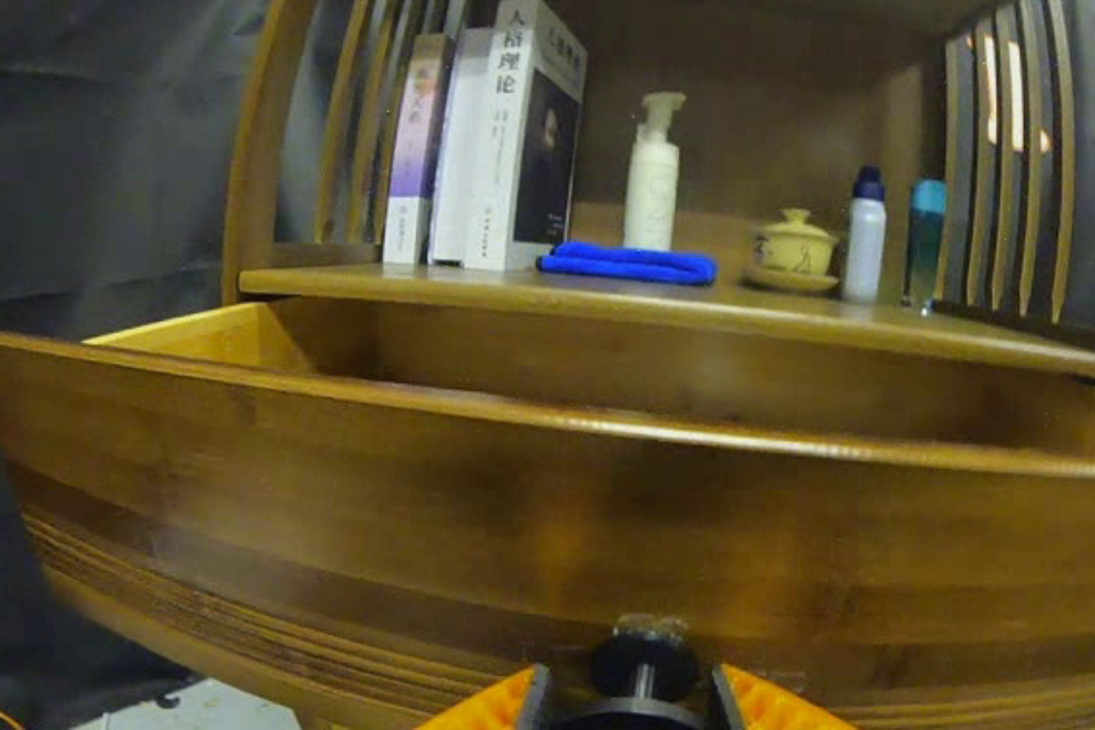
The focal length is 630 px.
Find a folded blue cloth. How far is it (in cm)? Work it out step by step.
Pixel: (627, 260)
Opposite edges: (545, 256), (716, 272)
Size in the image = sqrt((716 - 545)^2 + (272 - 256)^2) = 172 px
Real size ≈ 13.8 cm
Depth = focal length * real size / size in the image = 630 * 13.8 / 172 = 50.5 cm
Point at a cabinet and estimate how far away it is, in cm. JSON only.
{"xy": [457, 289], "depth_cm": 30.3}
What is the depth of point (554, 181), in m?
0.539
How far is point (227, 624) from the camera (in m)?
0.167
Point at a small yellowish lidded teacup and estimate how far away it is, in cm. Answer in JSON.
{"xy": [796, 248], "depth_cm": 50.6}
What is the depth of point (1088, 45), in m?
0.822
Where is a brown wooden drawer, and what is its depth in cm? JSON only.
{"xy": [651, 539], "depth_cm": 14.4}
